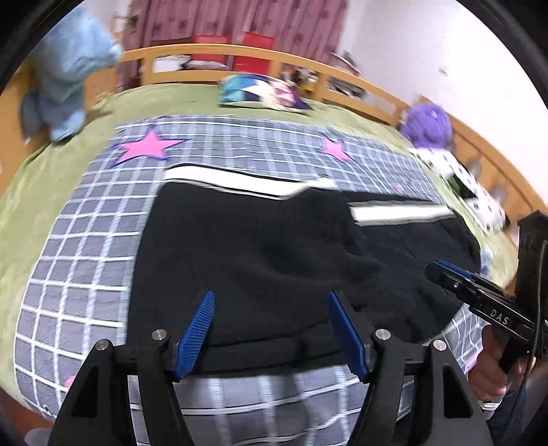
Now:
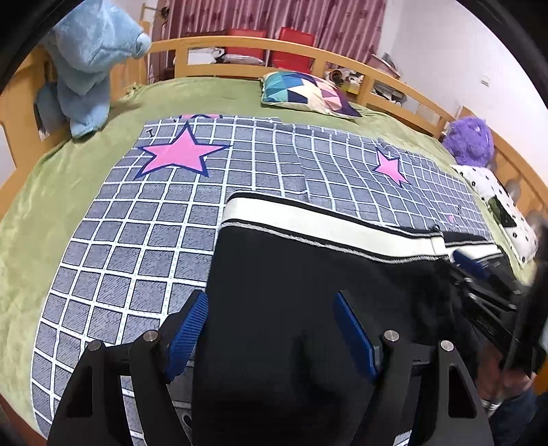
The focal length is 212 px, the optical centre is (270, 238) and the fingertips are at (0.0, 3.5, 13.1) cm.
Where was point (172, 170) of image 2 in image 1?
[141, 160]
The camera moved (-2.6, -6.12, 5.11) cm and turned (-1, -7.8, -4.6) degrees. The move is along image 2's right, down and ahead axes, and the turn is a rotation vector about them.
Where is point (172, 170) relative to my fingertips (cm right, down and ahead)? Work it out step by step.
In image 1: (141, 160)
Lens distortion: too large to triangulate
Estimated depth ≈ 29.3 cm
Right of the camera ≈ -15.2 cm
Down from the camera ≈ -10.6 cm
Offset = (right, down, depth) − fingertips = (-15.2, -10.6, 29.3) − (0.0, 3.5, 13.1) = (-15.2, -14.1, 16.2) cm
Between the fingers? no
